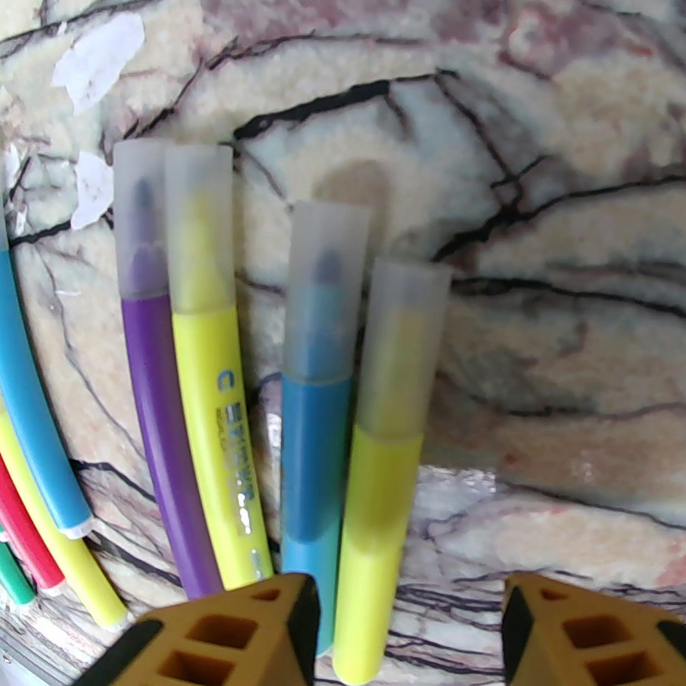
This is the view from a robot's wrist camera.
If the photo were rotated 180 degrees, would the yellow pen at (x=199, y=179) be to the right or left of the blue pen at (x=330, y=233)?
(A) right
(B) left
Answer:
(A) right
Cropping steadily from the right border, which object starts losing pixels first: the blue pen at (x=330, y=233) or the yellow pen at (x=199, y=179)?
(A) the blue pen
(B) the yellow pen
Answer:
(A) the blue pen
